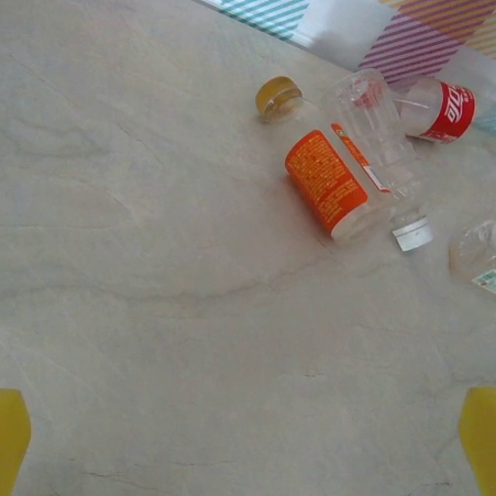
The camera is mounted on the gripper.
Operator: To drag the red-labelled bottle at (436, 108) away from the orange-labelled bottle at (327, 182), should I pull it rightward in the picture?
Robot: yes
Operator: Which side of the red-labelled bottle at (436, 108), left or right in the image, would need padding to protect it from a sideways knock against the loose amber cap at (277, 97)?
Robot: left
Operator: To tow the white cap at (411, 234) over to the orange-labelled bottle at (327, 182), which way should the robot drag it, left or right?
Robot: left
